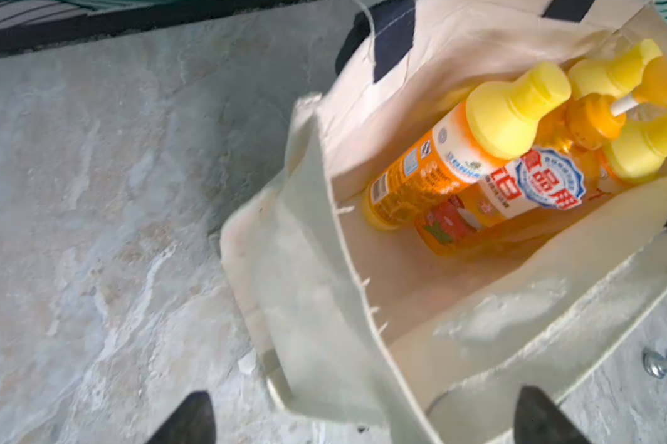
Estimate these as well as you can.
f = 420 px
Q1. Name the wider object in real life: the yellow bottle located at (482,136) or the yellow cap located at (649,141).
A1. the yellow bottle

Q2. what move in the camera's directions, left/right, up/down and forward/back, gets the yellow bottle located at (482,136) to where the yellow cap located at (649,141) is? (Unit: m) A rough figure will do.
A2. right 0.14m; down 0.00m; forward 0.04m

